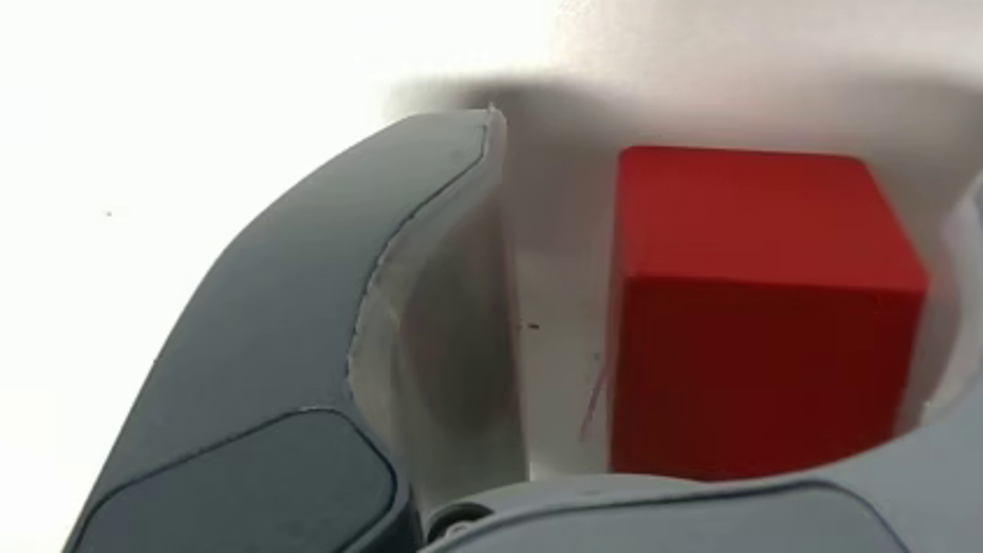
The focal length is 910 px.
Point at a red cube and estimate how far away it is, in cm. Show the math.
Pixel: (763, 307)
Edges: (614, 310), (918, 322)
Size in the image = √((918 - 614)² + (322 - 310)²) = 304 px
Physical size ≈ 3.8 cm
Depth = focal length · physical size / size in the image = 910 · 3.8 / 304 = 11.4 cm
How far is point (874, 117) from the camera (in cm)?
14.7
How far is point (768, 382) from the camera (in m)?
0.119
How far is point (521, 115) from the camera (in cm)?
15.3
